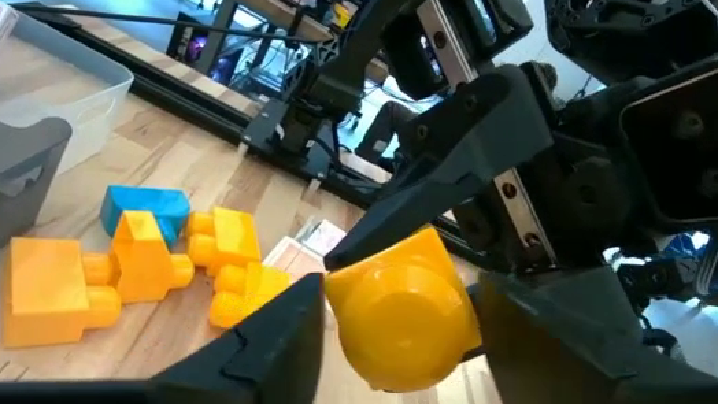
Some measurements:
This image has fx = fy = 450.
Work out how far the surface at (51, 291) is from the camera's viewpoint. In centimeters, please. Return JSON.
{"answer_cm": 26.7}
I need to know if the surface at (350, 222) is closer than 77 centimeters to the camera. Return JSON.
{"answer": true}
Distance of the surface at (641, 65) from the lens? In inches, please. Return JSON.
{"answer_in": 8.2}
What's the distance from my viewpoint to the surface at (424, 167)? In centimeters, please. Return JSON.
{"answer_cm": 16.1}
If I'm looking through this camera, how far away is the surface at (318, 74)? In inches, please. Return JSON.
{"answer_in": 21.1}
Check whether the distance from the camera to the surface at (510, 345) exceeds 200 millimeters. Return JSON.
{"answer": false}
